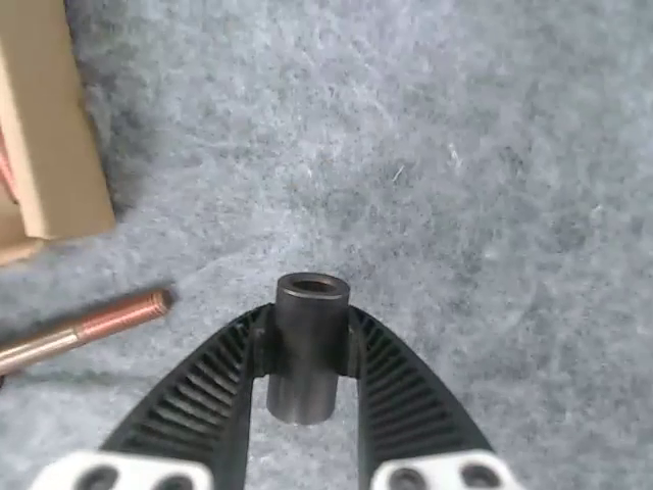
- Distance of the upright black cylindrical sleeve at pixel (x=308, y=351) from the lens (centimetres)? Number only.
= 11.5
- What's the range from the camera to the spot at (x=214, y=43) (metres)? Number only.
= 0.156
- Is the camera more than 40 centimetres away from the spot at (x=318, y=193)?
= no
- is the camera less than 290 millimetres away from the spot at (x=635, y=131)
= yes
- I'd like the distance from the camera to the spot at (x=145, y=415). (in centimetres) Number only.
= 8.5
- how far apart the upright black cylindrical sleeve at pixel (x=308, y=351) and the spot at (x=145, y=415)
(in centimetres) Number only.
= 4.2
